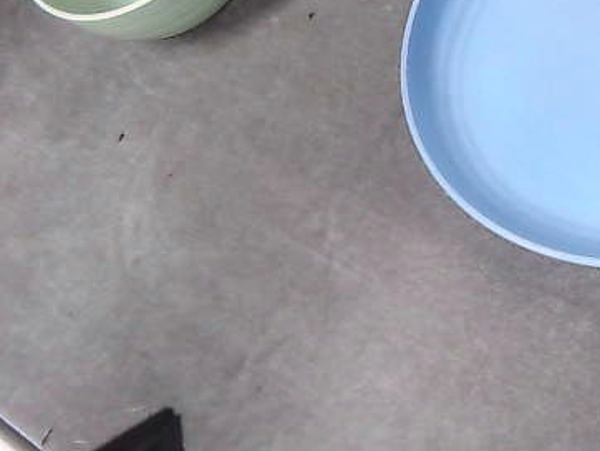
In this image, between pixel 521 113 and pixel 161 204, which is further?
pixel 161 204

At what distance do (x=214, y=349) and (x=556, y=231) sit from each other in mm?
164

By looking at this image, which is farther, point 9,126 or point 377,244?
point 9,126

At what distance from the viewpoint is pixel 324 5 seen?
1.279 feet

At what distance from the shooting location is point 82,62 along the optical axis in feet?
1.492

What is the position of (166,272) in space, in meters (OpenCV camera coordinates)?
(-0.065, 0.023, 0.379)

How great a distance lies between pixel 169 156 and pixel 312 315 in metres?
0.124

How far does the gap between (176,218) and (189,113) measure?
58mm

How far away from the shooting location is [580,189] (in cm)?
29.6

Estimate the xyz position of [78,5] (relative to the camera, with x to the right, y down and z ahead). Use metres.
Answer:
(-0.118, -0.118, 0.430)

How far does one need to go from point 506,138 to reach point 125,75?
22.4 centimetres

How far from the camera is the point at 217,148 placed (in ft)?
1.280

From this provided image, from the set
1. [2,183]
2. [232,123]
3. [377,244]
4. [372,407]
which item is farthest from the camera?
[2,183]

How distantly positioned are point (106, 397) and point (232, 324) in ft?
0.237

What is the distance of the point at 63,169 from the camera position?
432 mm

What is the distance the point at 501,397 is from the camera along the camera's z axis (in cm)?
28.7

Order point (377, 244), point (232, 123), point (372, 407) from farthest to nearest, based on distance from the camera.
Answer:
point (232, 123) → point (377, 244) → point (372, 407)

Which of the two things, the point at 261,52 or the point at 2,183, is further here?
the point at 2,183

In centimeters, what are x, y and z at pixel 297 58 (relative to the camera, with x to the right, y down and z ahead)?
(-0.1, -8.5, 38.6)

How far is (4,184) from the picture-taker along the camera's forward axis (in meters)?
0.449

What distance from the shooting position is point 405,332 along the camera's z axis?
0.314m

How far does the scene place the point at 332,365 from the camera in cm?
32.4

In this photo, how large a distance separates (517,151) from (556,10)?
68 mm
